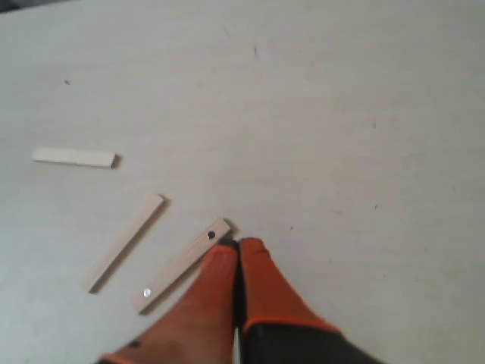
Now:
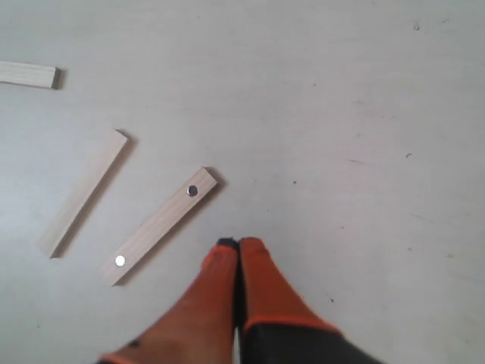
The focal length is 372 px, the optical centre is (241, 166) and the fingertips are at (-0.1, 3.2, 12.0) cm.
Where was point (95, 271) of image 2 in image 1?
[124, 304]
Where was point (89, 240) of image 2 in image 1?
[123, 277]
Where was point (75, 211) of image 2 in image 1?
[115, 253]
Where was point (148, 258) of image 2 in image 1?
[170, 291]
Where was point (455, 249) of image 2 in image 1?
[421, 274]
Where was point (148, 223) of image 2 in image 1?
[173, 261]
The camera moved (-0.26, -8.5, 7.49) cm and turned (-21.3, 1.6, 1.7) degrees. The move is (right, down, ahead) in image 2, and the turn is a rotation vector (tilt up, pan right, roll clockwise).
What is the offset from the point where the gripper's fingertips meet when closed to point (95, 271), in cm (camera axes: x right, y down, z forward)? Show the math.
Same point in image 1: (124, 304)
Lens distortion: small
Without the rotation = (124, 304) rotated by (21.3, -1.6, -1.7) degrees = (122, 164)
Disparity in y = 164 - 271 = -107 px
Pixels from centre = 164 - 166 = -2 px
Depth = (focal length * move down - pixels from centre * move ahead) / disparity = (372 * (-8.5) - (-2) * 7.49) / (-107) = (-3162 - (-14.98)) / (-107) = -3147.02 / (-107) = 29.4 cm
Right of the camera = (x - centre x) * depth / focal length = (95 - 241) * 29.4 / 372 = -11.5 cm
Down from the camera = (y - centre y) * depth / focal length = (271 - 166) * 29.4 / 372 = 8.3 cm
Offset = (right, down, depth) - fingertips = (-11.5, 8.3, 29.4) - (-0.1, 3.2, 12.0) = (-11.4, 5.1, 17.4) cm
If I closed now, would that point be between the fingertips? no
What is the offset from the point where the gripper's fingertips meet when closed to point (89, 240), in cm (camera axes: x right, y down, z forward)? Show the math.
Same point in image 1: (123, 277)
Lens distortion: small
Without the rotation = (123, 277) rotated by (21.3, -1.6, -1.7) degrees = (118, 139)
Disparity in y = 139 - 240 = -101 px
Pixels from centre = 139 - 166 = -27 px
Depth = (focal length * move down - pixels from centre * move ahead) / disparity = (372 * (-8.5) - (-27) * 7.49) / (-101) = (-3162 - (-202.23)) / (-101) = -2959.77 / (-101) = 29.3 cm
Right of the camera: about -11.8 cm
Down from the camera: about 5.7 cm
Offset = (right, down, depth) - fingertips = (-11.8, 5.7, 29.3) - (-0.1, 3.2, 12.0) = (-11.7, 2.5, 17.3) cm
If I closed now, would that point be between the fingertips? no
